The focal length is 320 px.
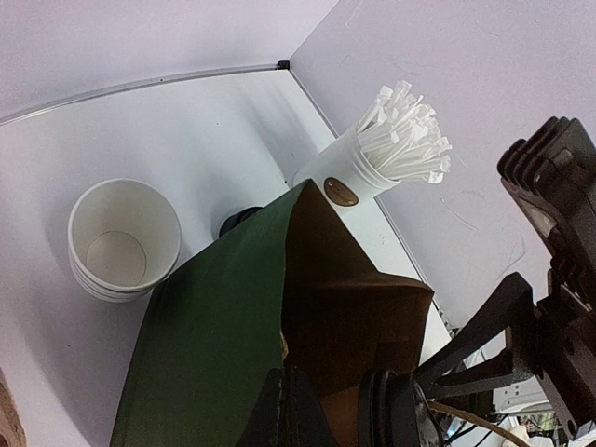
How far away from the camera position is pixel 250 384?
10.6 cm

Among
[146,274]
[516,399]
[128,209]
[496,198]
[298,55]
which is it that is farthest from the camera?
[298,55]

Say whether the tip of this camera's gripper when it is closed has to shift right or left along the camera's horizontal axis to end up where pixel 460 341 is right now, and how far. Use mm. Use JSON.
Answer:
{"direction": "right", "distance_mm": 82}

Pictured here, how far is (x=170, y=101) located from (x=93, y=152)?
0.505 feet

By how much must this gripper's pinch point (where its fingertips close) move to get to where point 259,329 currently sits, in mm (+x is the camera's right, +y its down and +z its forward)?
(-11, -10, 24)

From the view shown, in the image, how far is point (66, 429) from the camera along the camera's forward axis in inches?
8.59

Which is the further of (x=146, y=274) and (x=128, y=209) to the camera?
(x=146, y=274)

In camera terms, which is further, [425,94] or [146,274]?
[425,94]

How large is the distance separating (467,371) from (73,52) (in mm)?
513

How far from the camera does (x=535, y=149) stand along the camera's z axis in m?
0.06

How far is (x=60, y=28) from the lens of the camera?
0.26m

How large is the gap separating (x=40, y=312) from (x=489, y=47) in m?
0.73

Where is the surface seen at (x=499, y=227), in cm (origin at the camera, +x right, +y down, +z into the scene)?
(39.8, 1.8, 50.7)

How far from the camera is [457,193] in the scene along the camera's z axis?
0.55 metres

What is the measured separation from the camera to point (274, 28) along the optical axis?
0.53m

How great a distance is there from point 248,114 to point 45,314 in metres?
0.44

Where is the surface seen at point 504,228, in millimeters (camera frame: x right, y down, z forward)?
(406, 20, 502)

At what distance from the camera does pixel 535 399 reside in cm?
29.1

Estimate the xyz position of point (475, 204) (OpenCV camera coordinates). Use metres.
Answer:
(0.352, -0.026, 0.528)

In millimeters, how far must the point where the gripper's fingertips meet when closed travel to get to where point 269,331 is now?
23

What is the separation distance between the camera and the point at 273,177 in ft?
1.65

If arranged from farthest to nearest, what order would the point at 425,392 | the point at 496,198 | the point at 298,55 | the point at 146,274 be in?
the point at 298,55
the point at 496,198
the point at 146,274
the point at 425,392

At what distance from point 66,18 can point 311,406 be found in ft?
1.42

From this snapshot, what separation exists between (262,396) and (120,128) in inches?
16.65

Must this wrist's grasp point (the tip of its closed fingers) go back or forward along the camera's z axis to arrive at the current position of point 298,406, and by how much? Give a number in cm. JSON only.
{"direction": "back", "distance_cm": 2.4}

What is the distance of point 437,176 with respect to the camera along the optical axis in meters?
0.38

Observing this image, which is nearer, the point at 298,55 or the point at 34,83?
the point at 34,83
